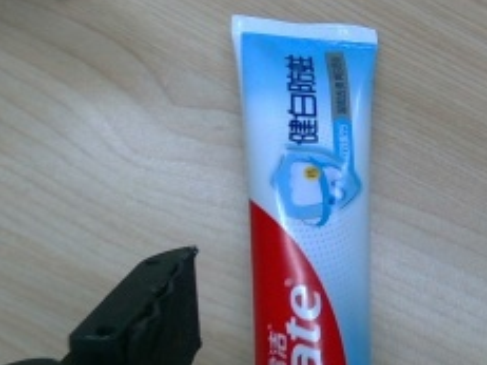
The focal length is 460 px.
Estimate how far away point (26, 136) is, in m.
0.18
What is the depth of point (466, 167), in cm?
18.8
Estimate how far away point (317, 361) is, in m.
0.14
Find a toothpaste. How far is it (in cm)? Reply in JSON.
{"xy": [310, 256], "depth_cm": 14.9}
